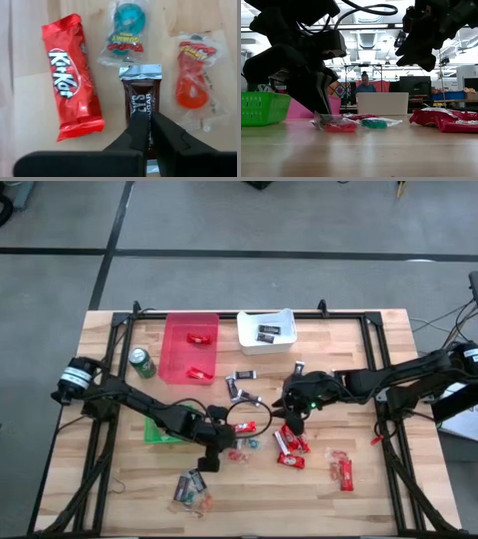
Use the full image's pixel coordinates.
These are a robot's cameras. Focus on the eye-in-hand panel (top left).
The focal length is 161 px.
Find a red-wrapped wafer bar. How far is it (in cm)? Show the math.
Location: (71, 74)
Edge pixels: (55, 21), (81, 135)
Apparent size = sqrt((81 - 55)**2 + (135 - 21)**2) = 117 px
True size ~ 8.7 cm
Depth = focal length * true size / apparent size = 161 * 8.7 / 117 = 12.0 cm
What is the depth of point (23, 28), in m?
0.14
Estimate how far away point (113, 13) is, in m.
0.13
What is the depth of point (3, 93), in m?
0.13
